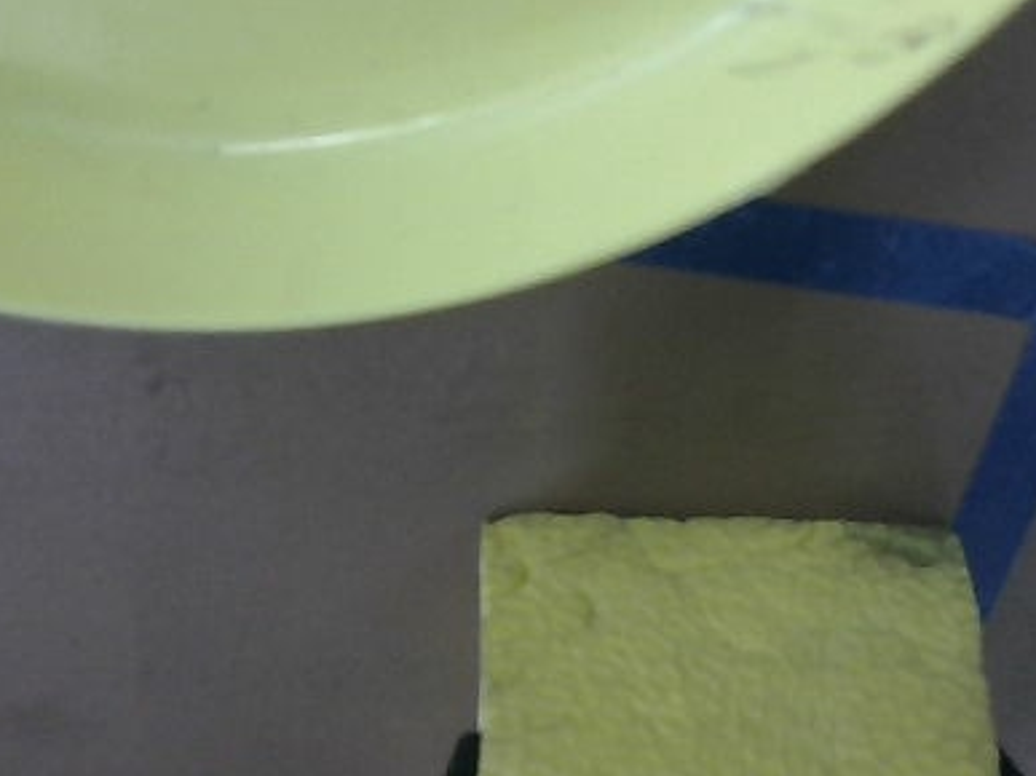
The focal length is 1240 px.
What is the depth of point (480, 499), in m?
0.15
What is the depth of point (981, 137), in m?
0.13
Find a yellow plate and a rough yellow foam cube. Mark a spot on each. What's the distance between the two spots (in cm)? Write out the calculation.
Yellow plate: at (196, 9), depth ≈ 11.4 cm
Rough yellow foam cube: at (737, 771), depth ≈ 11.9 cm
Difference across the image ≈ 8.8 cm
Depth difference = 11.9 − 11.4 = 0.5 cm
Distance = √(difference across the image² + depth difference²) = √(8.8² + 0.5²) = 8.8 cm
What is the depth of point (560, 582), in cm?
13.9
